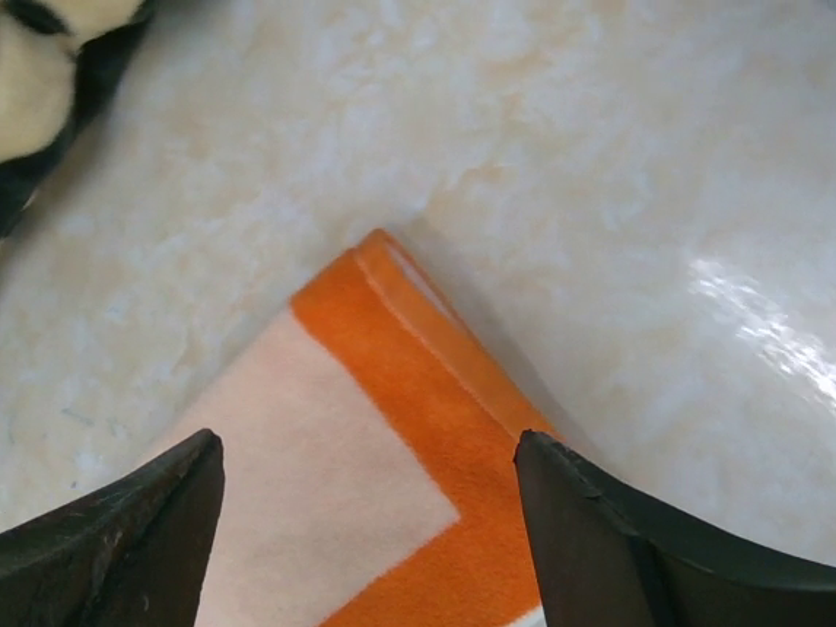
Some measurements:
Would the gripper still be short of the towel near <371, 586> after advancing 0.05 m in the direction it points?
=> No.
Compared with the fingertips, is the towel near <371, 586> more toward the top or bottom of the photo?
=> Bottom.
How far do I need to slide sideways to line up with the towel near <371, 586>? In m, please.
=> left: 0.005
